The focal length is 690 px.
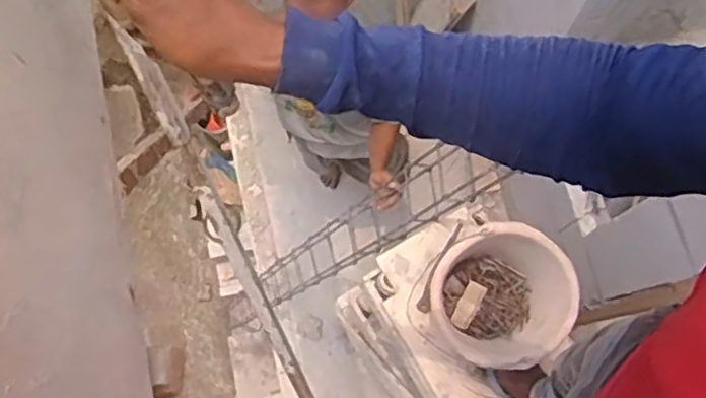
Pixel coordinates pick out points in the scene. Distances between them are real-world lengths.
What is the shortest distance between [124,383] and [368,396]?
225.3 centimetres

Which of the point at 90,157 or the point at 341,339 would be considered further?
the point at 341,339

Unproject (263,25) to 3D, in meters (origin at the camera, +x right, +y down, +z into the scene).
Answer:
(-0.054, -0.105, 0.415)

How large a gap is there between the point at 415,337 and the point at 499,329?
0.181 metres

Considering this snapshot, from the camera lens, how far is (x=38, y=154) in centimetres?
37.6

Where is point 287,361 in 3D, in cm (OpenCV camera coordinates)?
(-16.9, 42.0, 177.0)

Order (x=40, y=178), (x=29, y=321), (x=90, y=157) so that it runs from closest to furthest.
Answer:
(x=29, y=321)
(x=40, y=178)
(x=90, y=157)

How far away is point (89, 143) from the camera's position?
467mm

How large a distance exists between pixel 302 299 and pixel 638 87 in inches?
90.98

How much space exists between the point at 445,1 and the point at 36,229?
7.859ft

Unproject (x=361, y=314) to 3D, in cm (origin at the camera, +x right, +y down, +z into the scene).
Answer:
(2.3, 31.3, 186.9)

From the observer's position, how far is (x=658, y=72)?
402 mm

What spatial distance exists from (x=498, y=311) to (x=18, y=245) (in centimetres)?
125.9

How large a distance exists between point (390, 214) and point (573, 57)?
1.367 meters

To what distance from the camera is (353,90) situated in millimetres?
428

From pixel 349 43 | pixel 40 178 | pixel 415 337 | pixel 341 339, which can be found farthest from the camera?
pixel 341 339

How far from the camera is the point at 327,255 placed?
2255 millimetres

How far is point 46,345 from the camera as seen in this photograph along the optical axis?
33.2cm

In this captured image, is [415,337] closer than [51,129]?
No

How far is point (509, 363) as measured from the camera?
4.330 ft

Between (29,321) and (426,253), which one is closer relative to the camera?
(29,321)

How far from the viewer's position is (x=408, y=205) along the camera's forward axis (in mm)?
1762

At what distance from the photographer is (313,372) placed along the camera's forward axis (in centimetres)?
260.2
